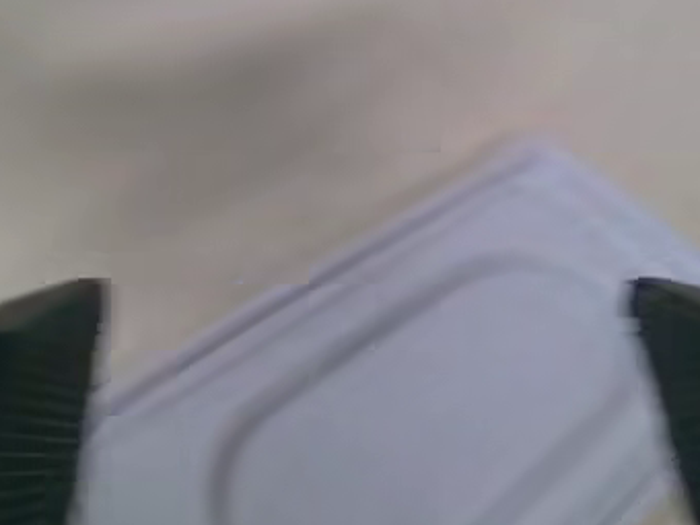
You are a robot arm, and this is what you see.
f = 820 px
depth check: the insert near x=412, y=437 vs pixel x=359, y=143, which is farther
Pixel x=359, y=143
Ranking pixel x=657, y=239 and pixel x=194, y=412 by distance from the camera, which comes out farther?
Pixel x=657, y=239
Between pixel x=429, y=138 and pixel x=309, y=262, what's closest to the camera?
Pixel x=309, y=262
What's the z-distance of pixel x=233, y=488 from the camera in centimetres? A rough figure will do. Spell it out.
Seventeen centimetres
